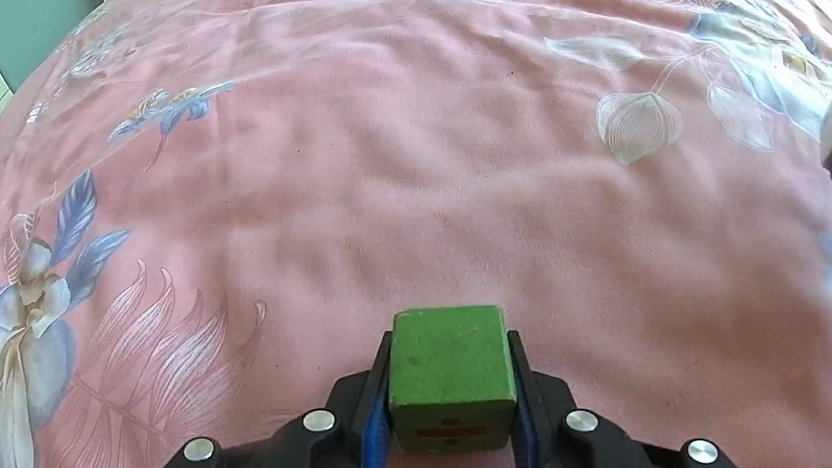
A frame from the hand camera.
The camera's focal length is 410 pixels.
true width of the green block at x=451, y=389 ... 1.1in
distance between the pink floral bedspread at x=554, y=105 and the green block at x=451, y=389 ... 6.3in
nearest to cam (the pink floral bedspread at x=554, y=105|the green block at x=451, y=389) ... the green block
